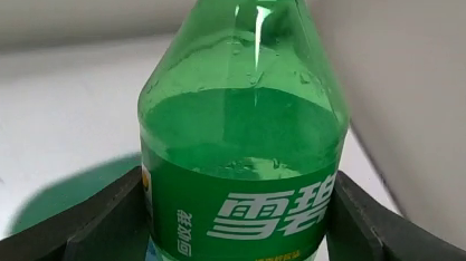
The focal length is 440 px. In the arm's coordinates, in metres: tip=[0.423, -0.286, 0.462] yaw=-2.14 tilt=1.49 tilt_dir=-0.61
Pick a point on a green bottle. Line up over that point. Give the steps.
Green bottle: pixel (244, 118)
Spot straight below the gripper: (238, 178)
Gap right in the picture: about -0.020 m
Gap up in the picture: about -0.009 m (measured in the arm's xy plane; from this camera angle, the point appears above the landing spot)
Picture right, in the arm's axes = (cos(yaw), sin(yaw)) = (cos(-2.14), sin(-2.14)) = (-0.539, -0.842)
Picture up, in the arm's axes = (-sin(yaw), cos(yaw)) = (0.842, -0.539)
Move = gap right * picture right + gap up * picture up = -0.020 * (-0.539, -0.842) + (-0.009) * (0.842, -0.539) = (0.003, 0.022) m
Goal = tip + move = (0.423, -0.286) + (0.003, 0.022) = (0.426, -0.264) m
Length of the move = sqrt(0.003^2 + 0.022^2) = 0.022 m
Lined up to begin with (within 0.02 m)? 0.022 >= 0.02, so no
